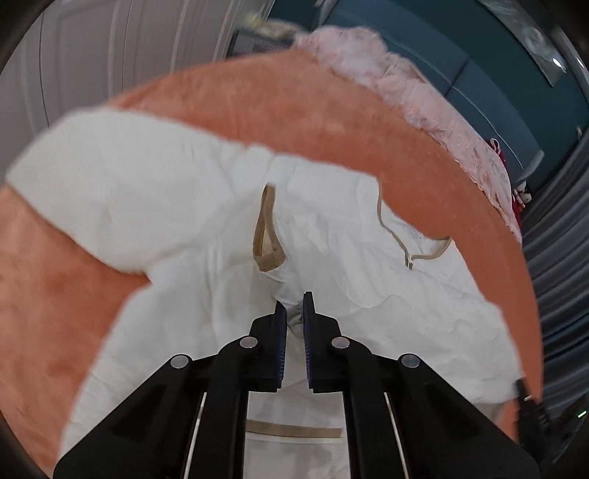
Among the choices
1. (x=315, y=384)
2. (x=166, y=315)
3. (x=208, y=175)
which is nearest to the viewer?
(x=315, y=384)

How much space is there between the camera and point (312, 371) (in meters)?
0.068

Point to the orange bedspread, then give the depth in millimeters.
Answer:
[287, 111], 411 millimeters

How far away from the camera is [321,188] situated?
0.880ft

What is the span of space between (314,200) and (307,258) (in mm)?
76

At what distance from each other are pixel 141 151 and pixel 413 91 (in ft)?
3.816

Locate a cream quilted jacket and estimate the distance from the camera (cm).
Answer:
[368,287], 22.1 cm

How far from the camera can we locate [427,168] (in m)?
0.581

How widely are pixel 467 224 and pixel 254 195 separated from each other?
613mm

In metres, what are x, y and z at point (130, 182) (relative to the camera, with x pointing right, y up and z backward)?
(-0.159, 0.055, -0.175)

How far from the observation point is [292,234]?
0.217 m

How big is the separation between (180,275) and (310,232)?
0.423 ft

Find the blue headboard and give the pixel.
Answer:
(490, 96)

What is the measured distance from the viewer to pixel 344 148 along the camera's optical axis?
1.352 feet

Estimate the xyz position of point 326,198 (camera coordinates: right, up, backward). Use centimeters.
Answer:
(3.9, 4.9, -26.4)

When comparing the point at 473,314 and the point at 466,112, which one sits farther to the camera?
the point at 466,112

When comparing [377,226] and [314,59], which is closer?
[377,226]

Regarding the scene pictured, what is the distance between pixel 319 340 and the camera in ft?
0.273

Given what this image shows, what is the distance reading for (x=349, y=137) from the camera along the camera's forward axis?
1.478 ft

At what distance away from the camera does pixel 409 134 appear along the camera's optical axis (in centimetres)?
70.8

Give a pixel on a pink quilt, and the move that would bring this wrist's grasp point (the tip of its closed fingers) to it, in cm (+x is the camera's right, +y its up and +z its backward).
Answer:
(405, 92), offset (52.4, 72.5, -67.7)
